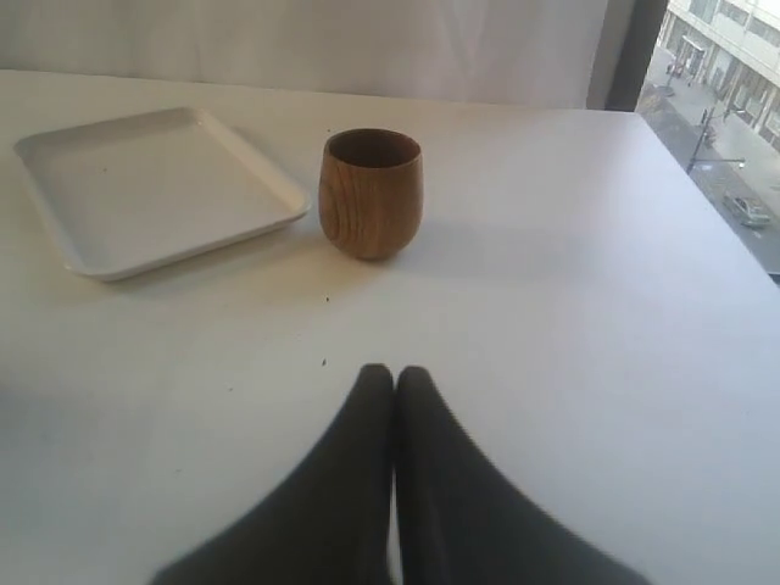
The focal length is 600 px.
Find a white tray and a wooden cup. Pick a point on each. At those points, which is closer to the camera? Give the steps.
White tray: at (148, 188), depth ≈ 50.2 cm
Wooden cup: at (372, 194), depth ≈ 39.5 cm
Compare the depths: 39.5 < 50.2
Closer to the camera: wooden cup
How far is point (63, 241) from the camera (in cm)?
42.0
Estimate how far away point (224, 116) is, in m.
0.644
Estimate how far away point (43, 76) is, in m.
0.710
